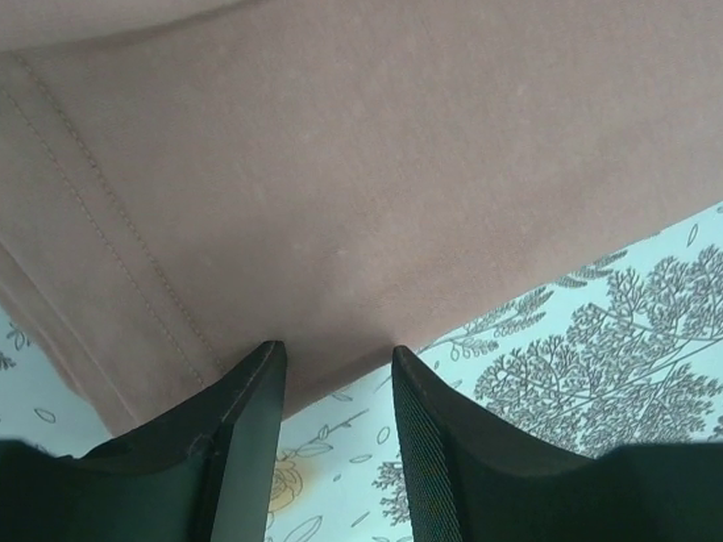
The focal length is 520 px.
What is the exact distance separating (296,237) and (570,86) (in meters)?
0.082

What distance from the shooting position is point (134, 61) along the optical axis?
0.367 ft

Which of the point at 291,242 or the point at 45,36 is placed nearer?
the point at 45,36

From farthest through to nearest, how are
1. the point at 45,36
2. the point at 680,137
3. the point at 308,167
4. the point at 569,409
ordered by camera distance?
the point at 569,409 > the point at 680,137 > the point at 308,167 > the point at 45,36

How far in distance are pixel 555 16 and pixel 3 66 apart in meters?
0.127

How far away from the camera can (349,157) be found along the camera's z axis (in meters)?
0.131

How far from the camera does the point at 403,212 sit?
0.462 ft

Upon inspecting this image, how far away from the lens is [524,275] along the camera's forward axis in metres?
0.159

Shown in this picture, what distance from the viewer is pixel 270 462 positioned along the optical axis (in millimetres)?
123

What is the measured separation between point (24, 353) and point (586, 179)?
161 millimetres

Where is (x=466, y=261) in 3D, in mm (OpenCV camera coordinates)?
(30, -3, 151)

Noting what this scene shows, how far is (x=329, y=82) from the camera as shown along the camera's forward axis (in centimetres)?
12.3

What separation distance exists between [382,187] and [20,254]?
0.090 m

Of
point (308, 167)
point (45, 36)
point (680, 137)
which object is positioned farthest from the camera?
point (680, 137)

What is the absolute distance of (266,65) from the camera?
0.119 m

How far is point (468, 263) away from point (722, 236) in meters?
0.093

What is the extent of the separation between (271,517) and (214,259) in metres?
0.102

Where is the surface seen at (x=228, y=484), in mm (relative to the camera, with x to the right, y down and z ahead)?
(-21, 33, 78)

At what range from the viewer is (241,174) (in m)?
0.126

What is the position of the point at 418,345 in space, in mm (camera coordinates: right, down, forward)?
(17, 23, 159)

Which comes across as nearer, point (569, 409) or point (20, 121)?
point (20, 121)

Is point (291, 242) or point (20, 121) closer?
point (20, 121)

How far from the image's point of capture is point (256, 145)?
0.409 ft
